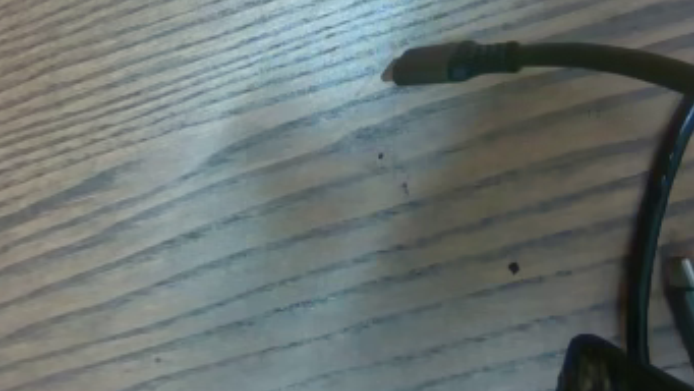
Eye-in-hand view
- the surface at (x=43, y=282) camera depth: 0.21 metres
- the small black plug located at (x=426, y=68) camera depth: 0.18 metres
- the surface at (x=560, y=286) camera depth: 0.19 metres
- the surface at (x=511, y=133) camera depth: 0.18 metres
